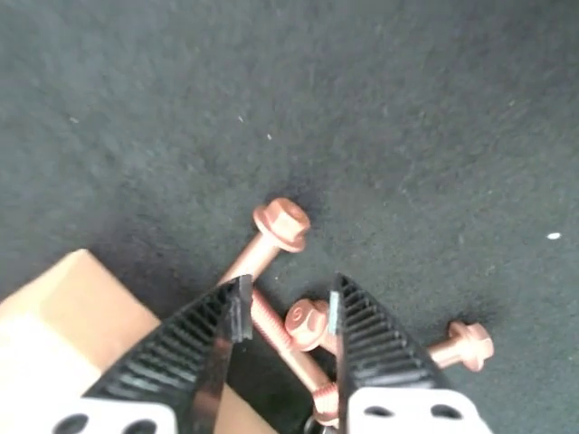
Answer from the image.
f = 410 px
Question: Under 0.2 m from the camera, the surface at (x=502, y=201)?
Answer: Yes.

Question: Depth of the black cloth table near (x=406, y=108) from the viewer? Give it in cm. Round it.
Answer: 12

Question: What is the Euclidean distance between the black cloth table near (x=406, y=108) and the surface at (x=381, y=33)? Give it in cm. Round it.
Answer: 2

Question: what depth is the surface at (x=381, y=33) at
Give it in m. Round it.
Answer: 0.11

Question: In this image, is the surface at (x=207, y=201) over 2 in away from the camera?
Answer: Yes.

